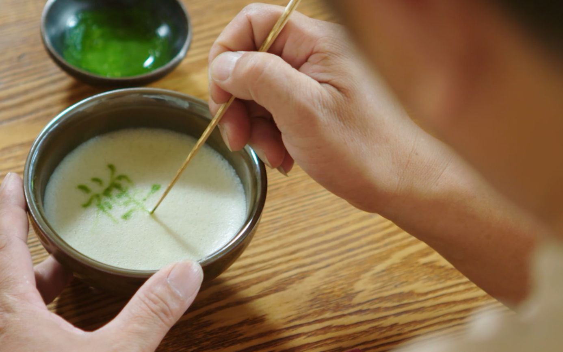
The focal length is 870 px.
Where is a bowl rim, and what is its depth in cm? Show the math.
Position in the image: (116, 270)
Endpoints: (24, 177), (263, 209)
Apparent size = sqrt((263 - 24)^2 + (209 - 177)^2) = 241 px
Actual size ≈ 12.0 cm
Depth = focal length * actual size / apparent size = 870 * 12.0 / 241 = 43.3 cm
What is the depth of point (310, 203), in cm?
52.2
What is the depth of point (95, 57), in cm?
58.6
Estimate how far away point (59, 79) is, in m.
0.56
